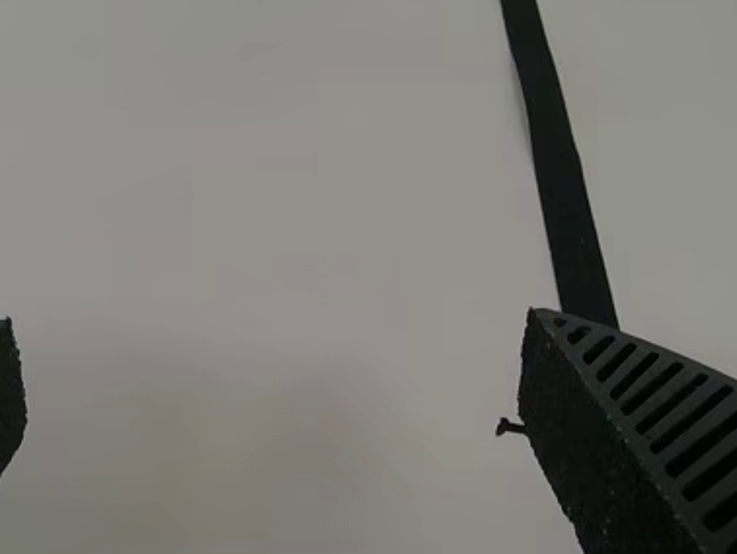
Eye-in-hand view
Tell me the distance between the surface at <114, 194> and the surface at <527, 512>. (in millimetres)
~254 mm.
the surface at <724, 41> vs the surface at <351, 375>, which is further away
The surface at <724, 41>.
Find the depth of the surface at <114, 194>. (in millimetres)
~391 mm.
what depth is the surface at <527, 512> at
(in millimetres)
~284 mm.
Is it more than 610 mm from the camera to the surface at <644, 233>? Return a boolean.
False
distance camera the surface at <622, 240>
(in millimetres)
~380 mm.
